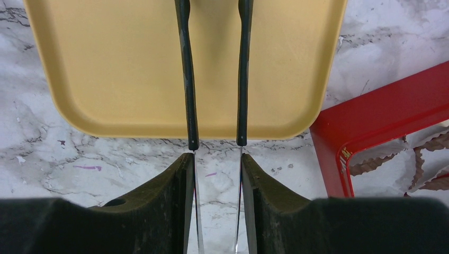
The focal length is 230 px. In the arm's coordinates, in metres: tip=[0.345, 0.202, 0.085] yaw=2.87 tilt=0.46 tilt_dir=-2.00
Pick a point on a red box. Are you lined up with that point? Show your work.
Red box: at (404, 107)
Going straight down, the gripper lands at: (214, 119)
Gap right in the picture ≈ 0.145 m
Gap up in the picture ≈ 0.019 m
Picture right, in the arm's axes = (cos(yaw), sin(yaw)) = (cos(2.87), sin(2.87)) = (-0.963, 0.268)
Picture up, in the arm's axes = (-sin(yaw), cos(yaw)) = (-0.268, -0.963)
Move = gap right × picture right + gap up × picture up = 0.145 × (-0.963, 0.268) + 0.019 × (-0.268, -0.963) = (-0.145, 0.021) m
Goal = tip + move = (0.345, 0.202) + (-0.145, 0.021) = (0.200, 0.223) m
Distance to move = √((-0.145)² + 0.021²) = 0.147 m
Lined up (within 0.02 m)? 0.147 ≥ 0.02, so no
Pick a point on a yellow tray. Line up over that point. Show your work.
Yellow tray: at (108, 39)
Going straight down, the gripper lands at: (214, 119)
Gap right in the picture ≈ -0.080 m
Gap up in the picture ≈ 0.070 m
Picture right, in the arm's axes = (cos(yaw), sin(yaw)) = (cos(2.87), sin(2.87)) = (-0.963, 0.268)
Picture up, in the arm's axes = (-sin(yaw), cos(yaw)) = (-0.268, -0.963)
Move = gap right × picture right + gap up × picture up = -0.080 × (-0.963, 0.268) + 0.070 × (-0.268, -0.963) = (0.058, -0.089) m
Goal = tip + move = (0.345, 0.202) + (0.058, -0.089) = (0.403, 0.113) m
Distance to move = √(0.058² + (-0.089)²) = 0.106 m
Lined up already (within 0.02 m)? 0.106 ≥ 0.02, so no
